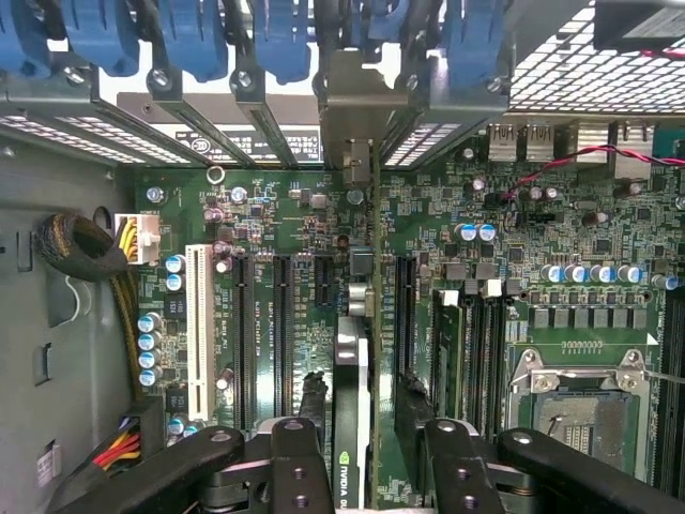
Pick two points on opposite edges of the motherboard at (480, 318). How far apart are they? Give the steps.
Physical size ≈ 27.0 cm
Opposite edges: (143, 343), (665, 305)
Size in pixels = sqrt((665 - 143)^2 + (343 - 305)^2) = 523 px
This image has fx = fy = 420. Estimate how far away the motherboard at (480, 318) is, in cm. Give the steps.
Depth = focal length * physical size / size in pixels = 420 * 27.0 / 523 = 21.7 cm
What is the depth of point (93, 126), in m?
0.125
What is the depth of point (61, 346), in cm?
16.6
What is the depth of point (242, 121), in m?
0.130
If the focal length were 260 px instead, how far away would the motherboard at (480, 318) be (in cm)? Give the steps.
Depth = focal length * physical size / size in pixels = 260 * 27.0 / 523 = 13.4 cm
